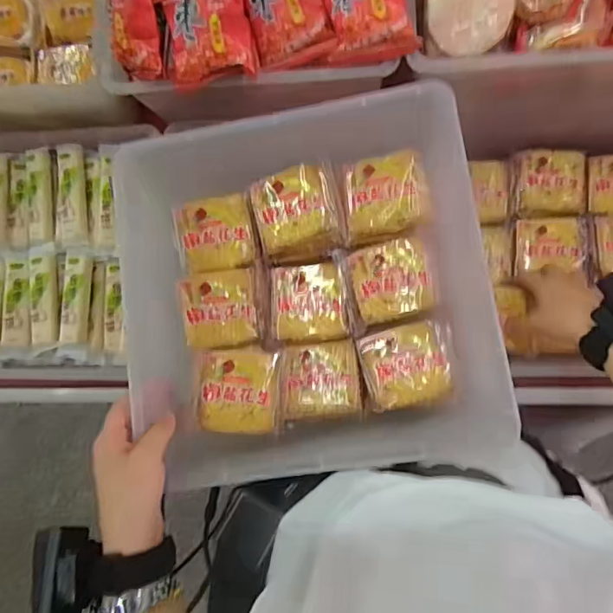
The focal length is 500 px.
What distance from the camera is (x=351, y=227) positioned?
1.554 ft

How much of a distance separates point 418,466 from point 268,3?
44.6 centimetres

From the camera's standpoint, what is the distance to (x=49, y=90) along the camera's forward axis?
0.545 m

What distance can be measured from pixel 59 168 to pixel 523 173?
22.18 inches

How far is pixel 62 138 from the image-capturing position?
60.6cm

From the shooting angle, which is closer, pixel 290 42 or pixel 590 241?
pixel 290 42

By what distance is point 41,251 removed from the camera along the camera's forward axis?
24.34 inches

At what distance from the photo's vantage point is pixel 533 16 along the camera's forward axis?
0.464m

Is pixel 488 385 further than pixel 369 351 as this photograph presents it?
No

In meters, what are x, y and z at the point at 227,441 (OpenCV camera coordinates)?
(-0.076, 0.129, 0.477)

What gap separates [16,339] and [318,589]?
48.8 centimetres

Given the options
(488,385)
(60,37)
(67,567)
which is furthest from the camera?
(60,37)

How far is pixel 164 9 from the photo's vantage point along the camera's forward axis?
46.7 centimetres

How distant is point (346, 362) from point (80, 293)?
0.343 meters

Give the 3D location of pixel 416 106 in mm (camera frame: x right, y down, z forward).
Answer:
(91, -166, 413)

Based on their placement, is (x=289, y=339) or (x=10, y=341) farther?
(x=10, y=341)

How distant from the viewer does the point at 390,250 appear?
1.523ft

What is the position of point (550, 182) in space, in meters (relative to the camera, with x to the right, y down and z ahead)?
(0.293, -0.149, 0.599)

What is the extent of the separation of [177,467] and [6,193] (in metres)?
0.419

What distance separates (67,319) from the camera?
0.592 m

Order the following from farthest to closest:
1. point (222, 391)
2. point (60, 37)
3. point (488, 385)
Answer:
point (60, 37), point (222, 391), point (488, 385)

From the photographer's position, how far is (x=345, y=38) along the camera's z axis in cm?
45.0
